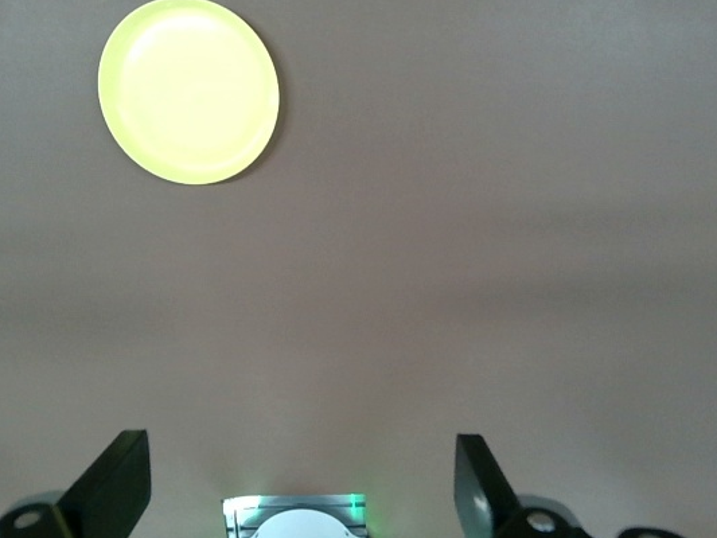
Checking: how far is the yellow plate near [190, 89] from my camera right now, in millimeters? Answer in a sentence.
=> By my estimate, the yellow plate near [190, 89] is 538 mm from the camera.
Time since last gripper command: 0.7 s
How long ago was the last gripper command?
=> The last gripper command was 0.7 s ago.
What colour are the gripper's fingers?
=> Black.
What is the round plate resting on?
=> A plain greyish surface.
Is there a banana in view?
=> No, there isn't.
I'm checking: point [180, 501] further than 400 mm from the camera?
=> yes
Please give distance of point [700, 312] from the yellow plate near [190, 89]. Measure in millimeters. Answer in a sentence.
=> The distance from point [700, 312] to the yellow plate near [190, 89] is 655 mm.
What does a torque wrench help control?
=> How tightly a bolt is turned.
